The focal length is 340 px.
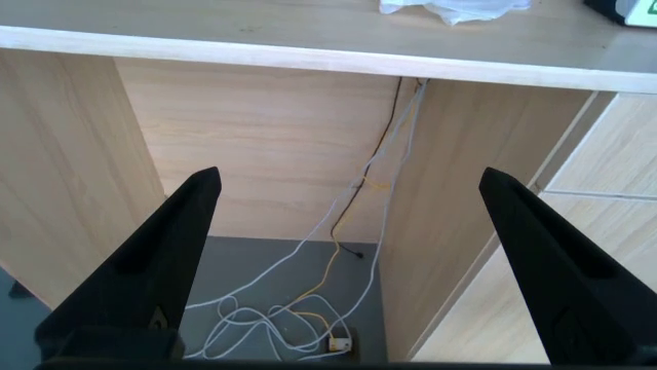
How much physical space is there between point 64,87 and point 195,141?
356 mm

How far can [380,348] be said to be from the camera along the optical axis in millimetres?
1113

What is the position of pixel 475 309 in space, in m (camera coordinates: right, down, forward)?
(0.283, 0.228, 0.656)

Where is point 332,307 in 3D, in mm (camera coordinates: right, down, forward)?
(12, 403, 1179)

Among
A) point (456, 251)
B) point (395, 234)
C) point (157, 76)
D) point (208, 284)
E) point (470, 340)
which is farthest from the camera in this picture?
point (208, 284)

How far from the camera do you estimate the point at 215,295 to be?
1.193 m

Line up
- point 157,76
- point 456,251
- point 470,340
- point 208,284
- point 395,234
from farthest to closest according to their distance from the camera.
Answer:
point 208,284 > point 395,234 > point 157,76 > point 470,340 > point 456,251

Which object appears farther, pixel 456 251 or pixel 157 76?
pixel 157 76

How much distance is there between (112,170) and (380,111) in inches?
28.04

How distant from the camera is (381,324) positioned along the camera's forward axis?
1157mm

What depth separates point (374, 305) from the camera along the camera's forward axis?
3.905 ft

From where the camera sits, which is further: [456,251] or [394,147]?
[394,147]

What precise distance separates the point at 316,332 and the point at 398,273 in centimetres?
35.0

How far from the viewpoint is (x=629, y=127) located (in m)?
0.360

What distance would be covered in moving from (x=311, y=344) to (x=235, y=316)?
275mm

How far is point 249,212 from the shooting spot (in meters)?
1.236

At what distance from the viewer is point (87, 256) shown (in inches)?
32.49

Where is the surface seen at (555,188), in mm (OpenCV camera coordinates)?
(288, -3, 430)

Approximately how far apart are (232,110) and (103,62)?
31.3 cm

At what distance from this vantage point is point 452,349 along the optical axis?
31.57 inches

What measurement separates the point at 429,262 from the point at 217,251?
0.836m

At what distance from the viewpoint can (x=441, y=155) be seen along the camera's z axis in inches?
29.17

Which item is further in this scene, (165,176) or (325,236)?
(325,236)
